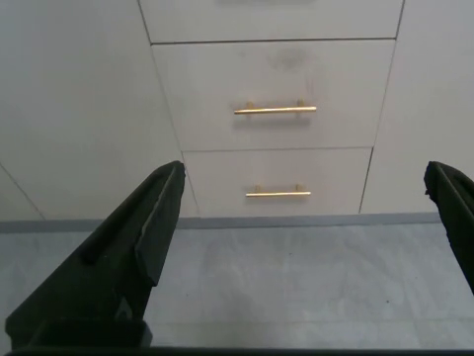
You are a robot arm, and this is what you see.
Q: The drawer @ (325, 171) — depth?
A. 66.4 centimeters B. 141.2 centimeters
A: A
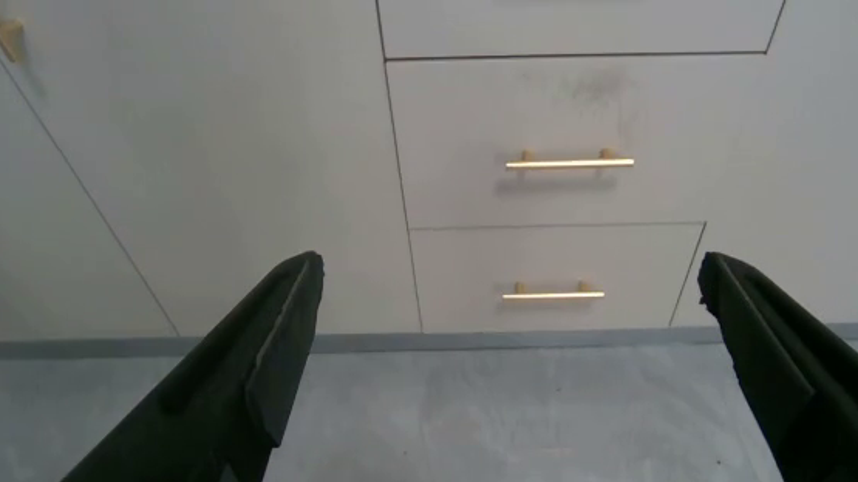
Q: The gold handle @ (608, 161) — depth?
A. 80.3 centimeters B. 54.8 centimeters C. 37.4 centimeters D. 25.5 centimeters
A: B
